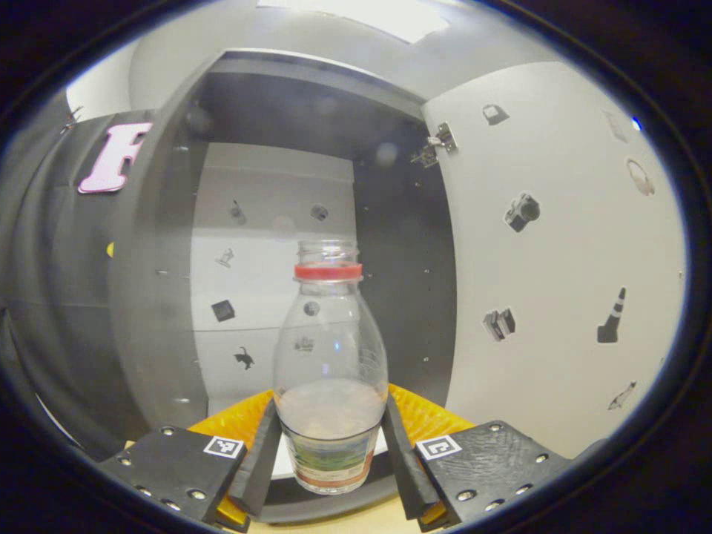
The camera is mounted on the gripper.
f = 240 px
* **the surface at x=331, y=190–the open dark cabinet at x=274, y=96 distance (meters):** 0.33
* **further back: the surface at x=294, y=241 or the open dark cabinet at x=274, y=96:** surface at x=294, y=241
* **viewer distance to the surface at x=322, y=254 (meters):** 0.10
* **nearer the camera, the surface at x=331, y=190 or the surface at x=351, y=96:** surface at x=351, y=96
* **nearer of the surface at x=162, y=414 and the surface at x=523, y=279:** surface at x=162, y=414
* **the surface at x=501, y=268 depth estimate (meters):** 0.26
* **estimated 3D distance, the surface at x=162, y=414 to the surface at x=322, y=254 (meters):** 0.23
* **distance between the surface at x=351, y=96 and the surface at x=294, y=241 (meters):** 0.36
